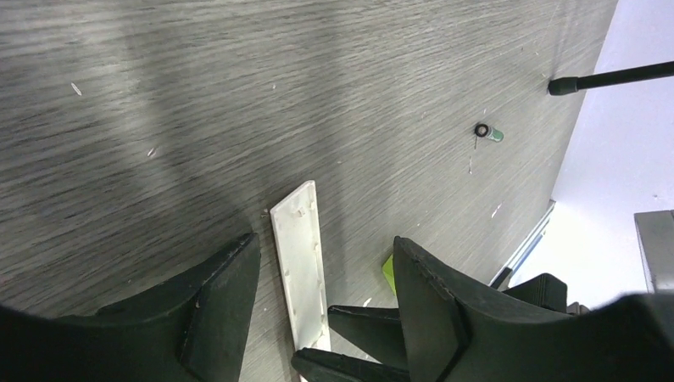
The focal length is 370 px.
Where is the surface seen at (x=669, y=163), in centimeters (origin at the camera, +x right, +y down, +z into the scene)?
(49.2, -4.1, 54.5)

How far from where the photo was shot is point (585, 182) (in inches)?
25.02

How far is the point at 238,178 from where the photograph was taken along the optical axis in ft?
0.443

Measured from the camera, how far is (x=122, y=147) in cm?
10.1

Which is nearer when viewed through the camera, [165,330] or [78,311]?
[165,330]

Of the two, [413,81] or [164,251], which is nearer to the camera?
[164,251]

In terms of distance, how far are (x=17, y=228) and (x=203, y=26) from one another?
73 millimetres

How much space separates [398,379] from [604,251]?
0.691 metres

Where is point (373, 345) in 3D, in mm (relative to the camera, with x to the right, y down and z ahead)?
(20, 86, 201)

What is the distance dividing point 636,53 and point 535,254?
394 mm

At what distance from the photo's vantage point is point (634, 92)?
0.534 meters

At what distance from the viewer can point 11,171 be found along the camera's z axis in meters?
0.085

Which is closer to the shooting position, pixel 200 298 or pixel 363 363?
pixel 200 298

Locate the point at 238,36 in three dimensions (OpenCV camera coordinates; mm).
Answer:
(-31, -49, 115)

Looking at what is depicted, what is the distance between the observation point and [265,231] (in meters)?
0.154

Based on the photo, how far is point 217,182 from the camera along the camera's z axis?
5.05 inches

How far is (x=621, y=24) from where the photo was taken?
0.512 meters

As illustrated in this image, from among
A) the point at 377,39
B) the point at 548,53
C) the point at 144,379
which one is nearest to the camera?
the point at 144,379

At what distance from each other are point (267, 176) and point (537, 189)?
51.5cm

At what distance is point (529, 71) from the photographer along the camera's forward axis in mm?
330

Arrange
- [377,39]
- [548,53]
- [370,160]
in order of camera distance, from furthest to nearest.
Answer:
[548,53] → [370,160] → [377,39]

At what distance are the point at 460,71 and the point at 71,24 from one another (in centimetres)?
20.8
